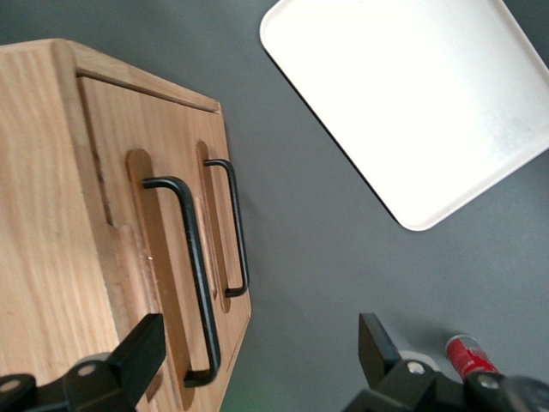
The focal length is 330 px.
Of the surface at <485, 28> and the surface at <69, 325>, the surface at <69, 325> is higher.
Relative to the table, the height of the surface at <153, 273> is 29 centimeters.
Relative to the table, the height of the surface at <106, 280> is 34 centimeters.
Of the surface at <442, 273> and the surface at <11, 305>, the surface at <11, 305> is higher.
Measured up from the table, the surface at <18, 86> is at 34 centimeters.
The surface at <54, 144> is 34 centimeters above the table.
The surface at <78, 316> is 34 centimeters above the table.
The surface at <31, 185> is 34 centimeters above the table.
